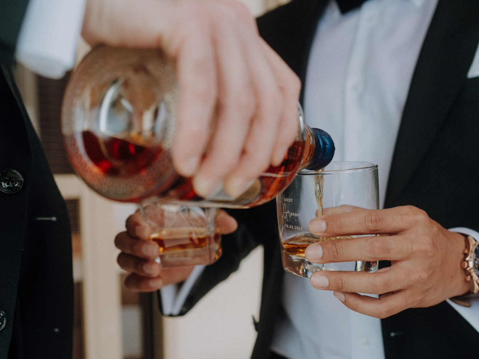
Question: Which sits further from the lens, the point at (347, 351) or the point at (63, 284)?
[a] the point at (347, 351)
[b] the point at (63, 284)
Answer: [a] the point at (347, 351)

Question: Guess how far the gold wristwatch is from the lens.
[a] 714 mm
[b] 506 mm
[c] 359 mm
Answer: [b] 506 mm

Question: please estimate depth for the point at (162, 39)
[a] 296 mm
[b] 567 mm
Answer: [a] 296 mm

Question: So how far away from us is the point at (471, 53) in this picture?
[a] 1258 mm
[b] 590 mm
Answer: [b] 590 mm

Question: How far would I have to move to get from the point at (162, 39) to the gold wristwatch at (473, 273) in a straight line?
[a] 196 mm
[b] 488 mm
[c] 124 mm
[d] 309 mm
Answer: [d] 309 mm

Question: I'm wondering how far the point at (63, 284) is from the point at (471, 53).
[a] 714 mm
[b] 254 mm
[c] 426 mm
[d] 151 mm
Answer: [c] 426 mm

